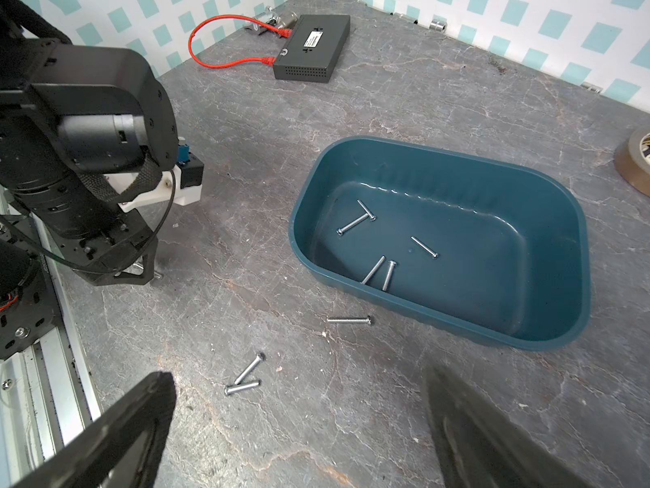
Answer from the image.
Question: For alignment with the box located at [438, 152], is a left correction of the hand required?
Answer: Nope.

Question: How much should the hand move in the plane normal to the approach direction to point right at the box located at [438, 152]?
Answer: 14.8 cm right; 3.2 cm up.

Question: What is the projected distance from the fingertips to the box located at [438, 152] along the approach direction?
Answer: Roughly 23.8 cm.

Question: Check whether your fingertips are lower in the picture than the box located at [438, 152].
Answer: Yep.

